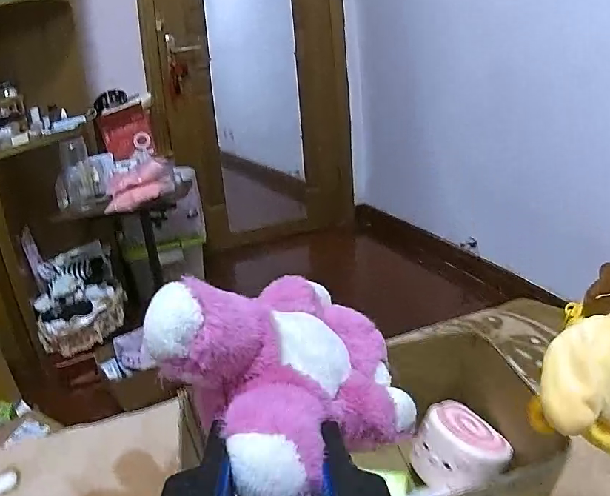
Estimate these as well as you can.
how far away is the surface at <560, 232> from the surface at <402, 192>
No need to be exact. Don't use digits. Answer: Eighty-five centimetres.
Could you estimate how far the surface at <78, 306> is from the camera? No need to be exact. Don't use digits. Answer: One hundred eighteen centimetres.
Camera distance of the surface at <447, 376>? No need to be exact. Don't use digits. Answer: Thirty-seven centimetres.
